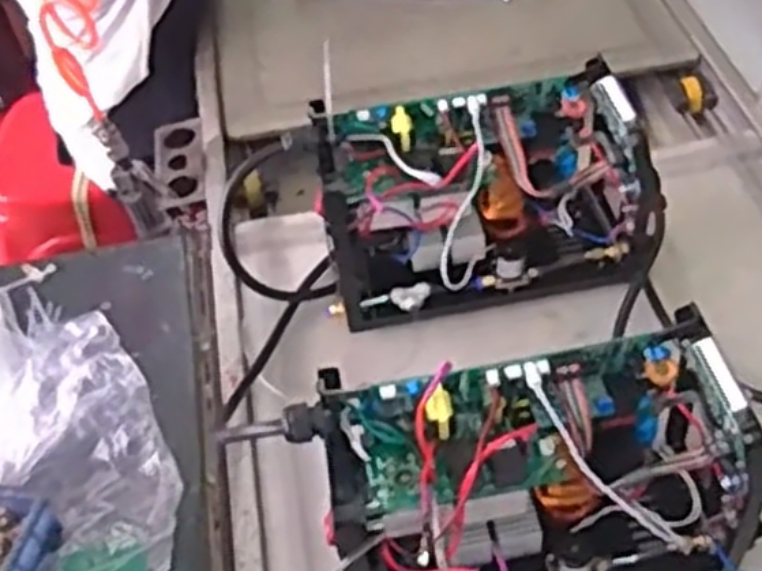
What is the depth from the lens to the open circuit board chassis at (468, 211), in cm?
94.0
